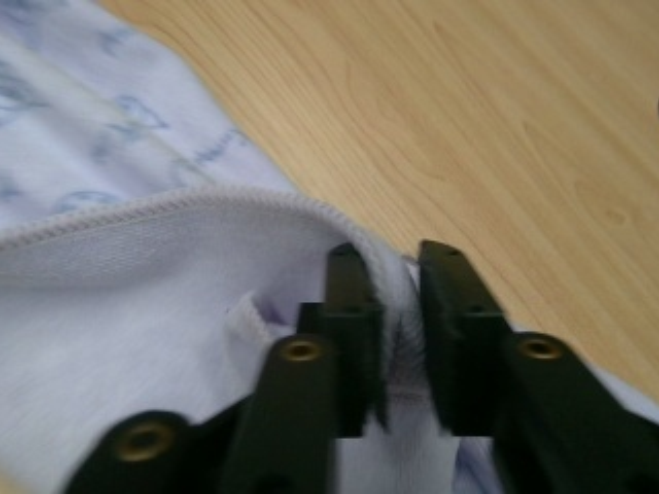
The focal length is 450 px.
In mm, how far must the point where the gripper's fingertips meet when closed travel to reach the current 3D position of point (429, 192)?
93

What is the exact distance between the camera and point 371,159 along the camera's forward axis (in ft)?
0.650

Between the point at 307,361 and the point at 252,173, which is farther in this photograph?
the point at 252,173

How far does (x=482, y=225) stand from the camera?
191 millimetres

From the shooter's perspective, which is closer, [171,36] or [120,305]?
[120,305]

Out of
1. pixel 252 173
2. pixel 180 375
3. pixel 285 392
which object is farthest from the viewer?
pixel 252 173

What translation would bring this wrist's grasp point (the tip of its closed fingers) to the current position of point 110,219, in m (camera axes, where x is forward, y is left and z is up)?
(0.003, 0.070, 0.013)

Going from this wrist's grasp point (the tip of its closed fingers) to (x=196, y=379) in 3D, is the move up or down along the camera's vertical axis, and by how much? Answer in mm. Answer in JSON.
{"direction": "down", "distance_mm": 33}

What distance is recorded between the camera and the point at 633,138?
225mm

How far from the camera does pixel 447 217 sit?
0.191 metres

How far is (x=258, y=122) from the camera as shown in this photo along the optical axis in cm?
19.9

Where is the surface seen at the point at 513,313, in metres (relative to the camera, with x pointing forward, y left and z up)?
(0.176, -0.074, -0.027)

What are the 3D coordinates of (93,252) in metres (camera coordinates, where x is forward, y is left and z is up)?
(0.123, 0.063, -0.001)

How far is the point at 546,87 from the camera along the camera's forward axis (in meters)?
0.233

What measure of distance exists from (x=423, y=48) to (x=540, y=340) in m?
0.203

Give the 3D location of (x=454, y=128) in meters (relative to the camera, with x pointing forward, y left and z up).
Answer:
(0.212, -0.060, 0.057)

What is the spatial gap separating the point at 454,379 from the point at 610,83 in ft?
0.805

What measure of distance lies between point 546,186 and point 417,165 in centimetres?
6.3

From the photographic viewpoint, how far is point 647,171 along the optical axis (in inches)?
8.54

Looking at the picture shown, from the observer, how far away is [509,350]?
0.067 meters

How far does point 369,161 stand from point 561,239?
0.092m

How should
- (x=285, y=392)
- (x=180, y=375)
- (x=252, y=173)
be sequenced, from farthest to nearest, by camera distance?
(x=252, y=173)
(x=180, y=375)
(x=285, y=392)

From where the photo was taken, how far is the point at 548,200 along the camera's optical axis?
0.660 ft

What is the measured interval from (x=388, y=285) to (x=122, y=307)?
8.8cm

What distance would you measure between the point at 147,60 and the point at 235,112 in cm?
4.1

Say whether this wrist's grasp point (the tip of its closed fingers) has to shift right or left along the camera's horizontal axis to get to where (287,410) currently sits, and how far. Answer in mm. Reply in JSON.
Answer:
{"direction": "left", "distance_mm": 20}
